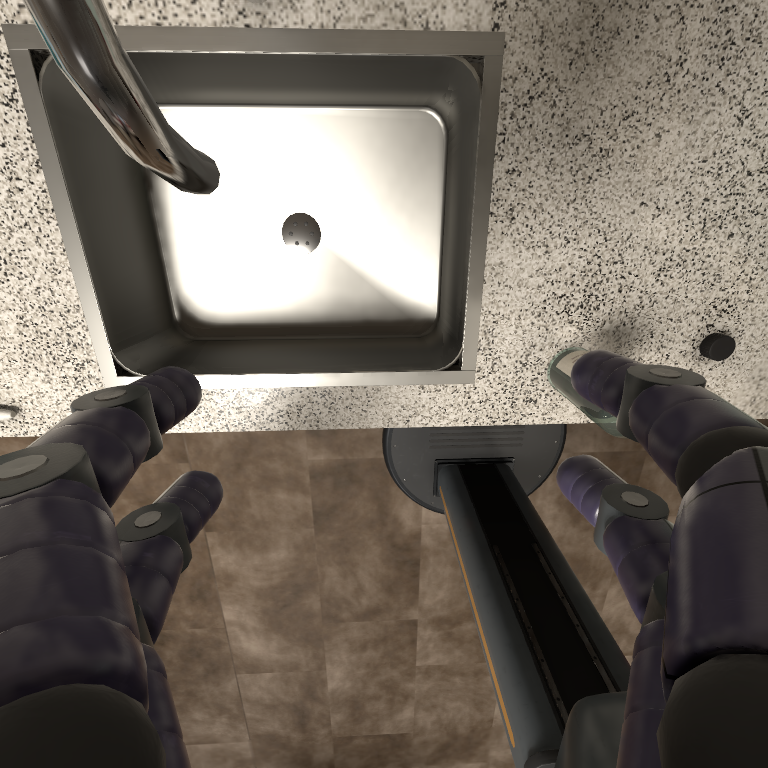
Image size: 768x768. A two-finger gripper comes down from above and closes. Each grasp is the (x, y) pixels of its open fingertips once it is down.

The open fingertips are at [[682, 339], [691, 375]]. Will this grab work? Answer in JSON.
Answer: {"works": false, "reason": "misses"}

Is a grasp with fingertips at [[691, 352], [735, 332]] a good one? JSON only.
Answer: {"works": true}

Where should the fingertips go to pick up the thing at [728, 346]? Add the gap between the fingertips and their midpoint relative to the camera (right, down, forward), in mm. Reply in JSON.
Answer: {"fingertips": [[700, 365], [726, 325]], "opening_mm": 54, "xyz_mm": [406, -47, 483]}

